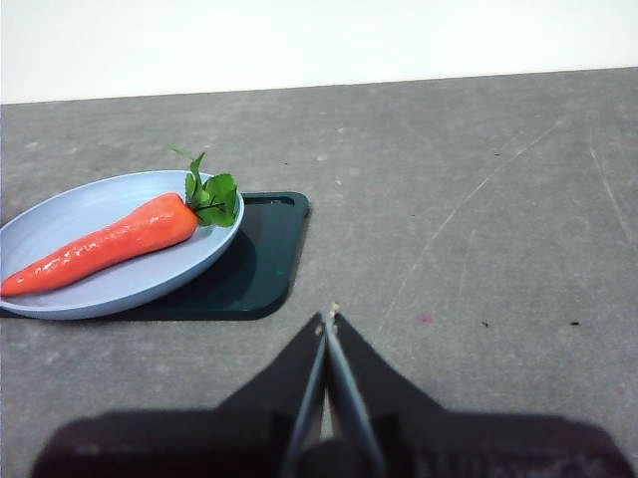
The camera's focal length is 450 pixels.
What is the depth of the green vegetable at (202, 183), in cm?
37.3
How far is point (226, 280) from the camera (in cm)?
33.3
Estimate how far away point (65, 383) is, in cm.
27.3
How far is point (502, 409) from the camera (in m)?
0.23
